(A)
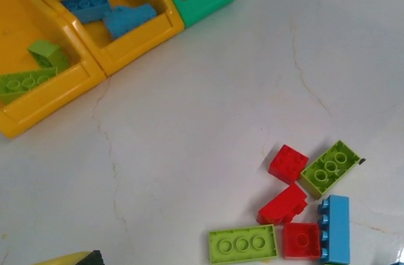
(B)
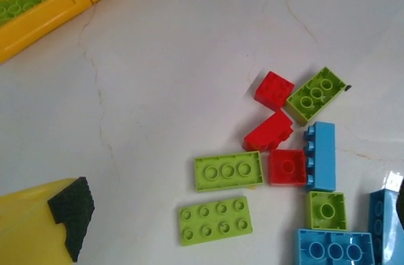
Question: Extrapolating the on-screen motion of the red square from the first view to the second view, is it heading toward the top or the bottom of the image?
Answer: the top

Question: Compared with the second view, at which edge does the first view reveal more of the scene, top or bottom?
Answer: top

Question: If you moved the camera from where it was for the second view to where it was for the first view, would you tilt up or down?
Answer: up

